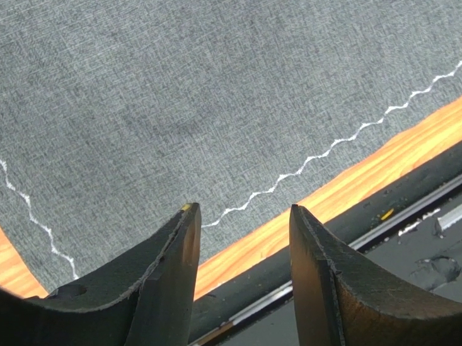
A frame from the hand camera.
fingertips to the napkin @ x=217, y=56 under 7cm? no
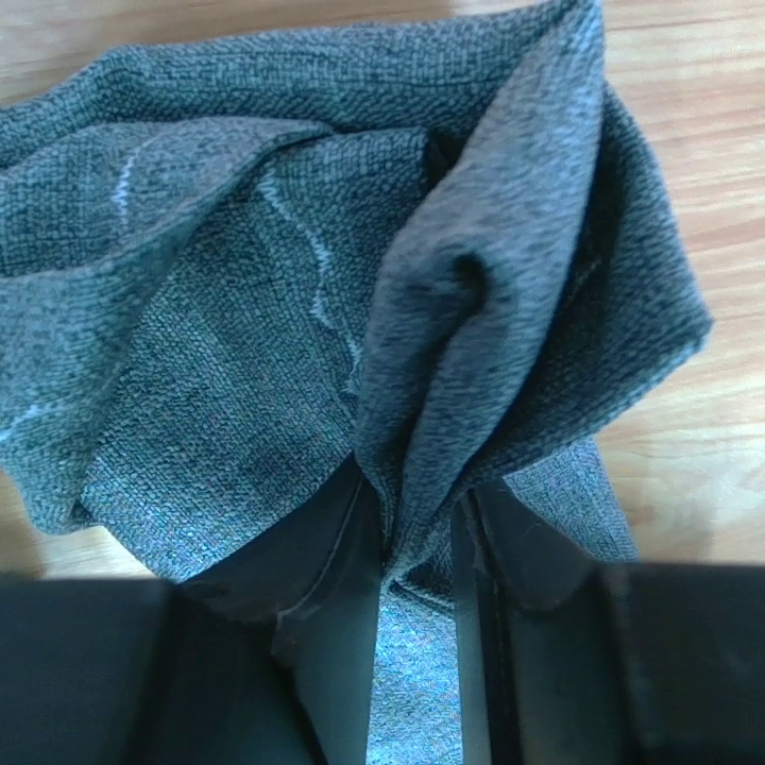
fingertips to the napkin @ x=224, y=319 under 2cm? no
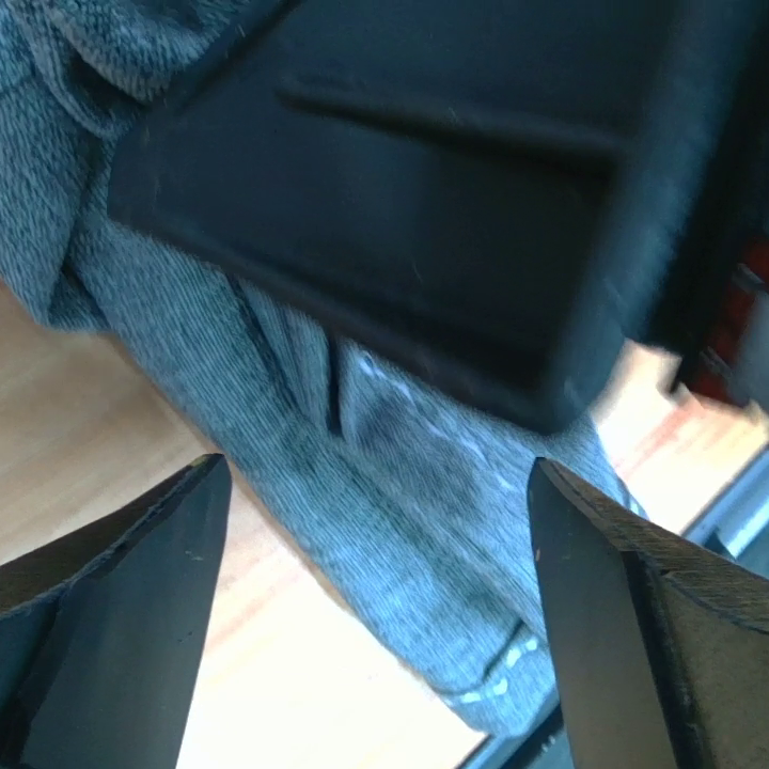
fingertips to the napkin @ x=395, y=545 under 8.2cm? yes
